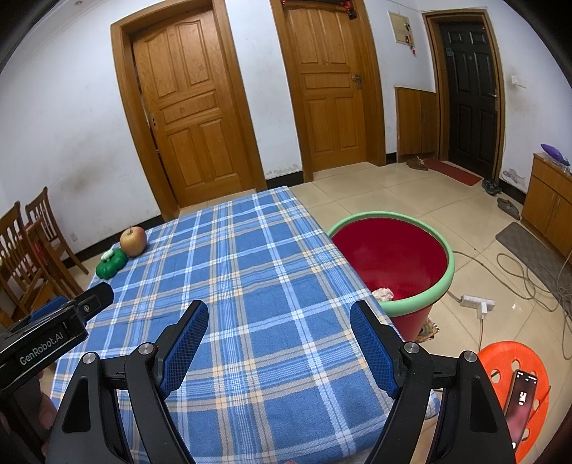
<question>Estimate depth: pixel (x=230, y=65).</question>
<answer>1.26 meters.</answer>
<question>Between pixel (x=328, y=70) and pixel (x=360, y=90), how far is it?</question>
<answer>0.43 meters.</answer>
<question>what is distance of pixel (x=360, y=90) to the camera</question>
<answer>1.80 meters.</answer>
<question>Compute the norm of the vector from pixel (x=368, y=97) to pixel (x=230, y=65).</question>
<answer>1.39 meters.</answer>
<question>Length of the straight line joining pixel (x=415, y=106) and pixel (x=153, y=106)?</question>
<answer>2.68 meters.</answer>
<question>What's the z-distance of pixel (x=153, y=106) from the camera?</question>
<answer>1.46 meters.</answer>
